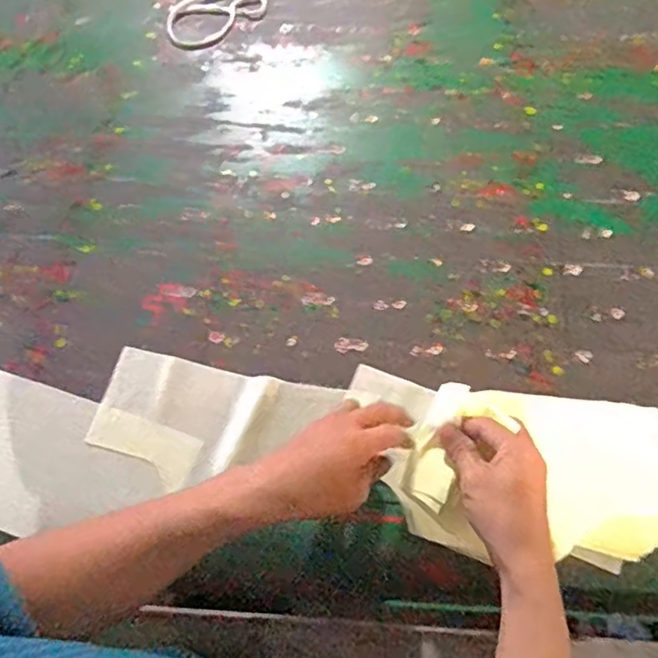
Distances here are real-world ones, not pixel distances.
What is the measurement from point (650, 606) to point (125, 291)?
1.953ft

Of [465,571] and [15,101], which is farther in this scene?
[15,101]

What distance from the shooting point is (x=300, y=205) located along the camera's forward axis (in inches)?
27.36

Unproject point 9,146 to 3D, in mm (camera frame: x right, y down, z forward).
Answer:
(-390, -223, 725)

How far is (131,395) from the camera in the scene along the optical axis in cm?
60.6

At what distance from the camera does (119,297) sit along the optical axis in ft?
2.169

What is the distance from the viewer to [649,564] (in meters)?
0.534

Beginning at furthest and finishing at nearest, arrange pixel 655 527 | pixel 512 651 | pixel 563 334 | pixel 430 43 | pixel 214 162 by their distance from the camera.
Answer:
pixel 430 43
pixel 214 162
pixel 563 334
pixel 655 527
pixel 512 651

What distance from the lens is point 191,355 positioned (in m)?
0.637

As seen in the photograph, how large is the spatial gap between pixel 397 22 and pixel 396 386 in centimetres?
52.8

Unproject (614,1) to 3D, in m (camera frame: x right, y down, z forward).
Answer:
(0.386, -0.444, 0.787)

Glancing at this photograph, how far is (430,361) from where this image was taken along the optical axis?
2.029ft

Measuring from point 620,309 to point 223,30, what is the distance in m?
0.624

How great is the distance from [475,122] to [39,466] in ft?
2.055

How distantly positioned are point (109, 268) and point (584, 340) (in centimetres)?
52.4

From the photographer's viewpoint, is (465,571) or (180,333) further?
(180,333)

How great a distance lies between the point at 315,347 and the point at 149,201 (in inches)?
10.55

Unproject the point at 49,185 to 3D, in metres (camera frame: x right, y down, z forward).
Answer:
(-0.334, -0.171, 0.710)

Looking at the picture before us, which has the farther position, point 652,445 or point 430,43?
point 430,43

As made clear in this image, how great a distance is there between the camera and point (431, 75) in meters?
0.770

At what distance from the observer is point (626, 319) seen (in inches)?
24.80

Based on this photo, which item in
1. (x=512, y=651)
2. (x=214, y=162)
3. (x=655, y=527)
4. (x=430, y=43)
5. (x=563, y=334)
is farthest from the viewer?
(x=430, y=43)

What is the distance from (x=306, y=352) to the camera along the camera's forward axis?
63.0 cm
